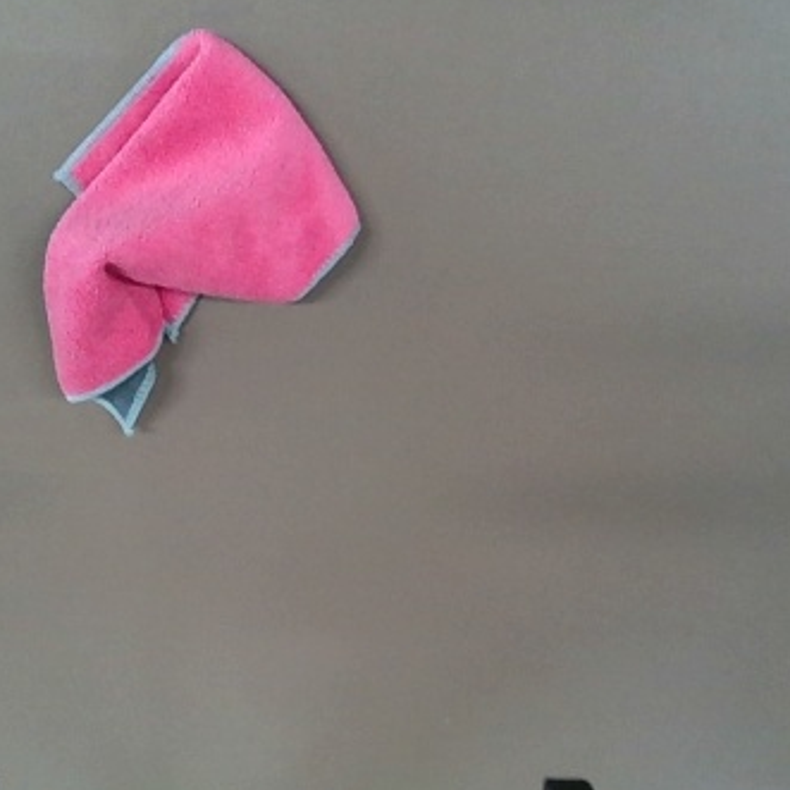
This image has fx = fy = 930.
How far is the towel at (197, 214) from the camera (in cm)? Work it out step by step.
Actual span ≈ 19.4 cm
Opposite edges: (56, 370), (294, 109)
Apparent span = √((294 - 56)² + (370 - 109)²) = 353 px
Distance from the camera = focal length × actual span / apparent span = 930 × 19.4 / 353 = 51.1 cm
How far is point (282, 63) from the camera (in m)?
0.495
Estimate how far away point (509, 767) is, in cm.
66.1
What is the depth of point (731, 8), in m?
0.482
